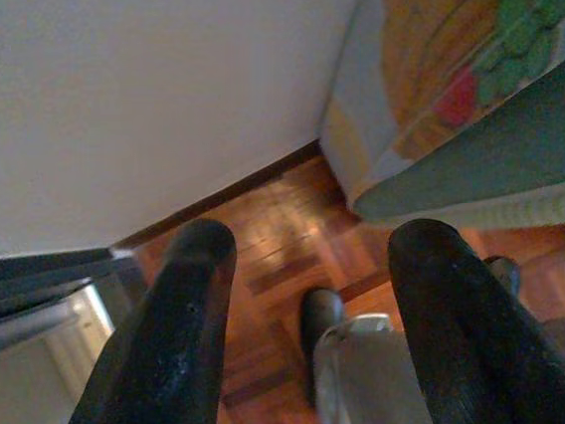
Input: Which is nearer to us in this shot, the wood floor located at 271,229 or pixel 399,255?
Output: Pixel 399,255.
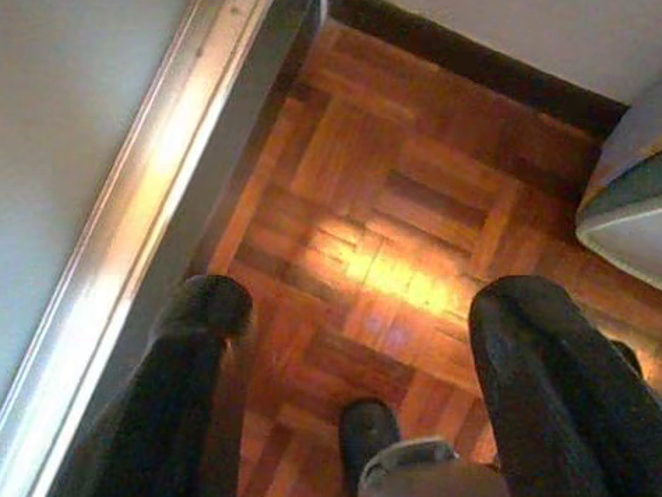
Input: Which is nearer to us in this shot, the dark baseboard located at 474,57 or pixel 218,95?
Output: Pixel 218,95.
